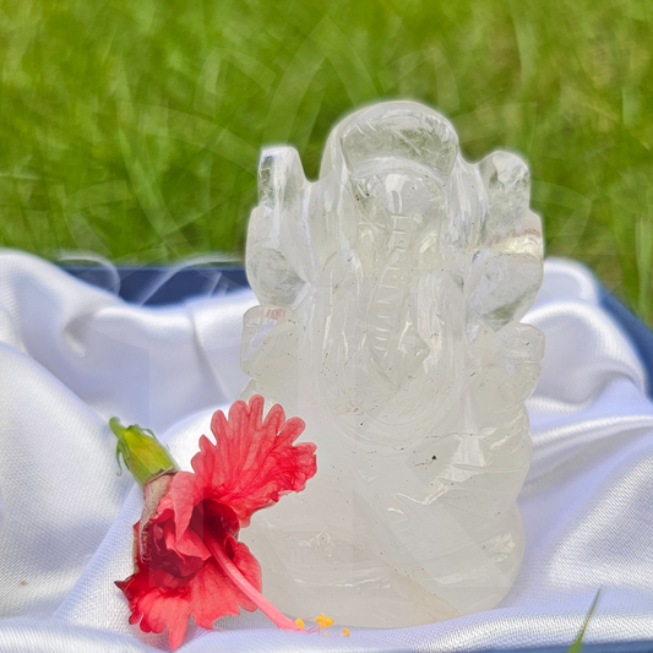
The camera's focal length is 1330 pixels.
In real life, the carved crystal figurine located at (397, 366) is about 12.3 centimetres long.
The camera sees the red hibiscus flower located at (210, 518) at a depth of 29.9 centimetres.
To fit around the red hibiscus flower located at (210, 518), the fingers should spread 5.6 centimetres.
